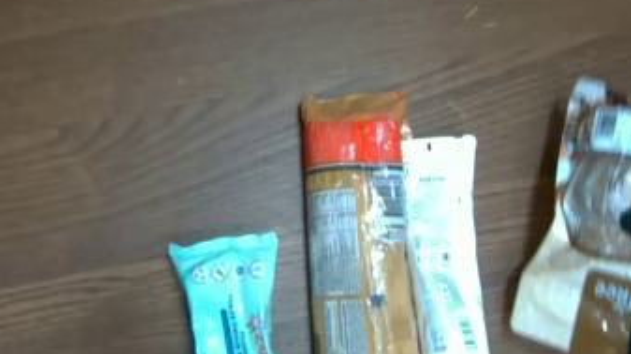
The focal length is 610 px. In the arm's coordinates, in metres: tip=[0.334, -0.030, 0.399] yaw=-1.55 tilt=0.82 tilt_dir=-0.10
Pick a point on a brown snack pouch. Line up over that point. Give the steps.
Brown snack pouch: pixel (354, 126)
Spot straight below the gripper: (230, 326)
Error right in the picture ≈ 0.095 m
Error up in the picture ≈ 0.157 m
Picture right, in the arm's axes = (cos(yaw), sin(yaw)) = (cos(-1.55), sin(-1.55)) = (0.021, -1.000)
Picture up, in the arm's axes = (-sin(yaw), cos(yaw)) = (1.000, 0.021)
Move = error right * picture right + error up * picture up = 0.095 * (0.021, -1.000) + 0.157 * (1.000, 0.021) = (0.159, -0.092) m
Target = tip + move = (0.334, -0.030) + (0.159, -0.092) = (0.493, -0.122) m
Length of the move = sqrt(0.159^2 + (-0.092)^2) = 0.184 m
Lined up before moving (within 0.02 m)? 0.184 >= 0.02, so no
